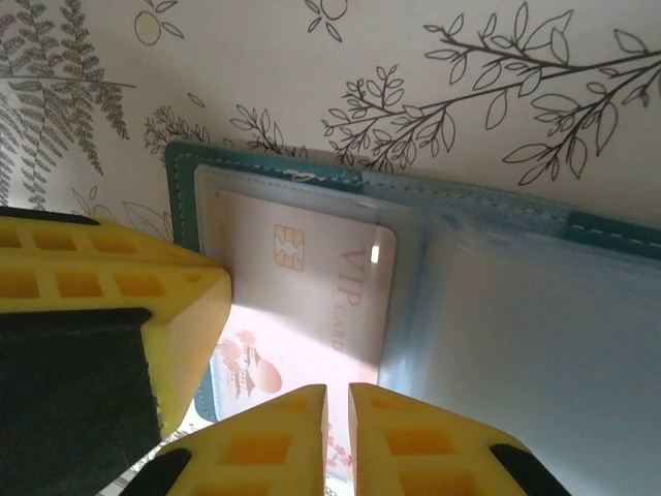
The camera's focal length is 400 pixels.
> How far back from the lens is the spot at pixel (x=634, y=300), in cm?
About 7.8 cm.
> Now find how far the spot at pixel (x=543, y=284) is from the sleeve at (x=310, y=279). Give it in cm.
Around 5.3 cm, point to point.
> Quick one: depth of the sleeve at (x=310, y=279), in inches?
The sleeve at (x=310, y=279) sits about 4.1 in away.
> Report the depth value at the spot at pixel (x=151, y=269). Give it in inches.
Maybe 3.7 in.
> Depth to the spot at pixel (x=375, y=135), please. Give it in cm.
Approximately 8.9 cm.
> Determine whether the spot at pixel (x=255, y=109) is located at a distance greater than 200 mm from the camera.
No
